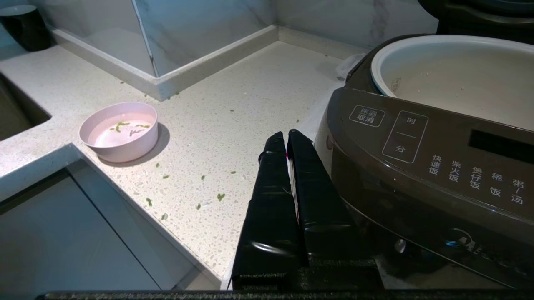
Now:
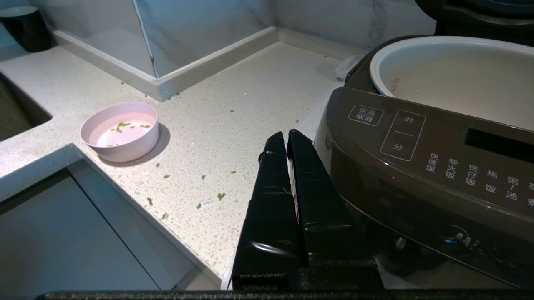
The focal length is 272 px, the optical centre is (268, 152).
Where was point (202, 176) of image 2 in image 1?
[202, 177]
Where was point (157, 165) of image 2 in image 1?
[157, 165]
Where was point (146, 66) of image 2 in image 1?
[146, 66]
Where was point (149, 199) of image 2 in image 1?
[148, 199]
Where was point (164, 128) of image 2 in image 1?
[164, 128]
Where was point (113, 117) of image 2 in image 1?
[112, 117]
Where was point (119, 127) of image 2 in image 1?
[118, 127]
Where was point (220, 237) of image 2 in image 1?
[219, 238]
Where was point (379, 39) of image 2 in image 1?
[380, 38]
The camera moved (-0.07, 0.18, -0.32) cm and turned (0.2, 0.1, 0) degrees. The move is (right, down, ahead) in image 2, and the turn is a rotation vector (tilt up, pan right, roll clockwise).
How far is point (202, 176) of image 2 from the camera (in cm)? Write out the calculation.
In image 1: (202, 177)
Lens distortion: small
With the camera's turn undone = (202, 177) rotated by (-0.2, -0.1, 0) degrees = (201, 178)
Disparity in y = 178 - 176 = 2 px, too small to triangulate
Depth ≈ 41.7 cm
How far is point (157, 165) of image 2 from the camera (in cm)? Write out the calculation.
In image 1: (157, 165)
Lens distortion: small
With the camera's turn undone = (157, 165) rotated by (-0.2, -0.1, 0) degrees = (156, 166)
Disparity in x = 156 - 157 = -1 px, too small to triangulate
Depth ≈ 43.6 cm
